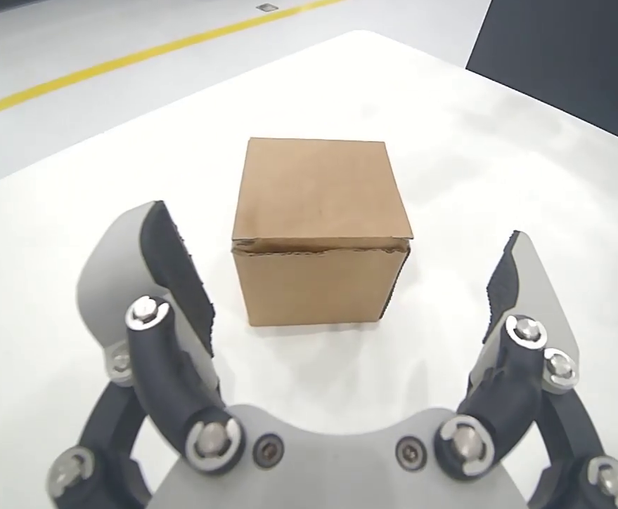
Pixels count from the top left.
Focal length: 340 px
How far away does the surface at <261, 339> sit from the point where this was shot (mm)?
Approx. 209 mm
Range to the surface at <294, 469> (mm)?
Approx. 60 mm
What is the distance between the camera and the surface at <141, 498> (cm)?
Approx. 7.3 cm
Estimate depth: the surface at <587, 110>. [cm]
Approx. 74.9 cm
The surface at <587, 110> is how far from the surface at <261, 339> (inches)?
Approx. 39.7 in
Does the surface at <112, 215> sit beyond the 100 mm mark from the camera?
Yep
